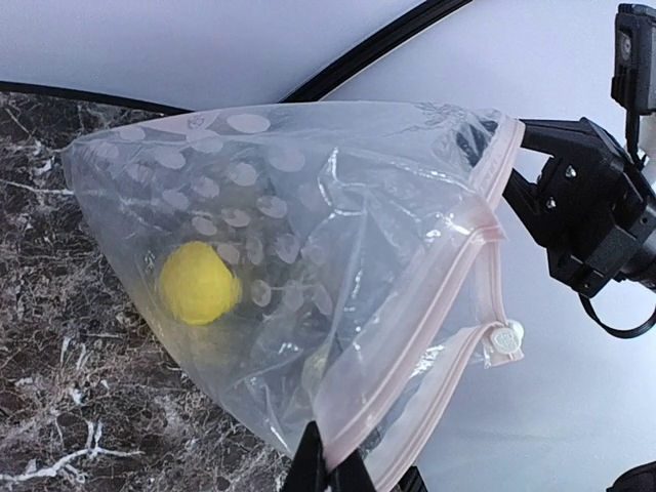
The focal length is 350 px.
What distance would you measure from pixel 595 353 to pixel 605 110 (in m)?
0.368

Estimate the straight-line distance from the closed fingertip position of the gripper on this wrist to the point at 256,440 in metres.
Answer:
0.315

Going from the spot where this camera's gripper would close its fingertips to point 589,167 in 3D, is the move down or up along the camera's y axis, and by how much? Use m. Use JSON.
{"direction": "up", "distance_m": 0.093}

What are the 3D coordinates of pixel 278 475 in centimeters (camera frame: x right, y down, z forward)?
(-4.7, 26.3, 34.7)

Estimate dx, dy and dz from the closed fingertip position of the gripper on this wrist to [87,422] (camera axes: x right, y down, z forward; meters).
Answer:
(-0.195, 0.092, 0.131)

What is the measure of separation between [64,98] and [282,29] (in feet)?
1.005

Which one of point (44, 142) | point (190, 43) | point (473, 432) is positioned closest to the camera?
point (44, 142)

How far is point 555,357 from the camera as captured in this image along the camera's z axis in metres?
0.441

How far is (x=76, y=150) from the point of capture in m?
0.292

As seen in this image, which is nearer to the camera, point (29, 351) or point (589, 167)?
point (589, 167)

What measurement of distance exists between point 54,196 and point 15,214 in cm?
4.7

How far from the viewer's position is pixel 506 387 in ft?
1.590

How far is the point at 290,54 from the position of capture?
0.495m

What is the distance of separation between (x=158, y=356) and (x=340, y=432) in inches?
11.27

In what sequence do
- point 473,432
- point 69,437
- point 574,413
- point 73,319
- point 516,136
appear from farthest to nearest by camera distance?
point 473,432
point 574,413
point 73,319
point 69,437
point 516,136

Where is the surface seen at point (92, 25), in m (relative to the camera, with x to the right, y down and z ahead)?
(-0.250, -0.244, 0.278)

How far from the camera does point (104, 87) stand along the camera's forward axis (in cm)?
37.2

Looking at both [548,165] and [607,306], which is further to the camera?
[607,306]

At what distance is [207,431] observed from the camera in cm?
31.0

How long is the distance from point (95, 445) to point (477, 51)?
2.288 ft

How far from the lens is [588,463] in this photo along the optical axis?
404 millimetres

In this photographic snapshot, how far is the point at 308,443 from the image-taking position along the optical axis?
7.7 cm

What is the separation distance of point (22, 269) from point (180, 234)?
0.153m

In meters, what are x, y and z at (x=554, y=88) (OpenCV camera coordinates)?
(0.358, -0.241, 0.417)

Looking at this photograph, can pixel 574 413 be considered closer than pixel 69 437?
No

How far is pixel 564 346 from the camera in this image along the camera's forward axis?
0.432m

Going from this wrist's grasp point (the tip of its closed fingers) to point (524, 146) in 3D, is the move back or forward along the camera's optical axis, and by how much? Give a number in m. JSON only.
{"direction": "forward", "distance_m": 0.062}
